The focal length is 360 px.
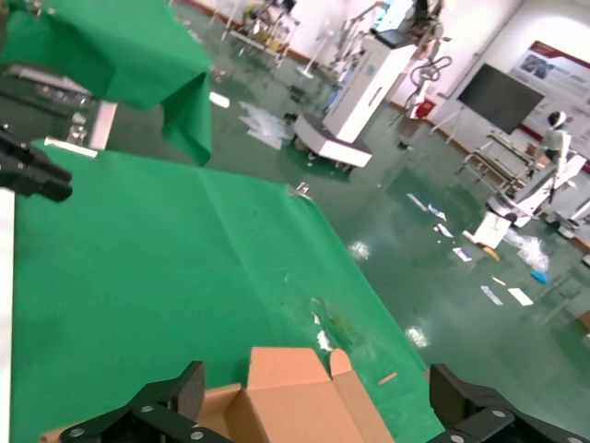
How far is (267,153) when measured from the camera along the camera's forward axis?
281.3 cm

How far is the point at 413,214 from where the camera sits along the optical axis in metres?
3.399

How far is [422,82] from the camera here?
287.2cm

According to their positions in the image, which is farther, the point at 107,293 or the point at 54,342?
the point at 107,293

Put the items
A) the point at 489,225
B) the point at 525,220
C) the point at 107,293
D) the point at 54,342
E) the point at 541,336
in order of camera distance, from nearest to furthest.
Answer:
the point at 54,342, the point at 107,293, the point at 541,336, the point at 489,225, the point at 525,220

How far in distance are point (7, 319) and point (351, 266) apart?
0.576 metres

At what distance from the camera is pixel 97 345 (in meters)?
0.381

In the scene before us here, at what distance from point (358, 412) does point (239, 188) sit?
1.580 feet

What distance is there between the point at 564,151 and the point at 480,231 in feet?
6.210

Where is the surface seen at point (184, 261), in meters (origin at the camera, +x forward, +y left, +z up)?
(0.535, 0.166, -0.056)

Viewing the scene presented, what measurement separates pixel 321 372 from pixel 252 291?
158 millimetres

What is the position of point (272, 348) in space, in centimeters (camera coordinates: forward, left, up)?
(44.9, 3.1, -15.5)

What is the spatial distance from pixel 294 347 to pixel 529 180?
17.146ft

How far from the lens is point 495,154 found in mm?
6030

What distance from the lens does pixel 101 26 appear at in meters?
1.012

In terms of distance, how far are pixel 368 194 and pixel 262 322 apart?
282.7cm

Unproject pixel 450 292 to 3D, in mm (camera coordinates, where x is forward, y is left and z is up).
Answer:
(2611, -1113, -494)

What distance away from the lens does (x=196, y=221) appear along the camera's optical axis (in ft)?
2.029

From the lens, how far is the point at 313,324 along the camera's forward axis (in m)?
0.578

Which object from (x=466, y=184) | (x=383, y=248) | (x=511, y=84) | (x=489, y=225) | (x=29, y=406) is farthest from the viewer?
(x=511, y=84)

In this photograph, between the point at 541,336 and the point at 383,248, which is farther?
the point at 541,336

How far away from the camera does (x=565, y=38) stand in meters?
5.667

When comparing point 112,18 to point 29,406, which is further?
point 112,18
